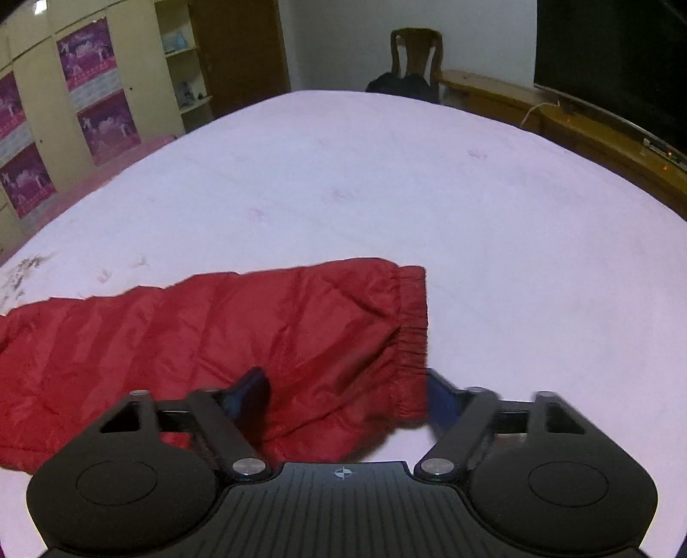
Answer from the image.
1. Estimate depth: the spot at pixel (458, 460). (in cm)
6.0 cm
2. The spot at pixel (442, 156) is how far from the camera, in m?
0.309 m
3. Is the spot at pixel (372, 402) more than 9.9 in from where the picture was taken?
nope
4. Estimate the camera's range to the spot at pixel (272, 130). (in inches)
16.9 in
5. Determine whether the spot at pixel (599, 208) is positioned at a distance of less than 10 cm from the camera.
nope
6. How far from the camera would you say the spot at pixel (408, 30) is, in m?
1.381 m
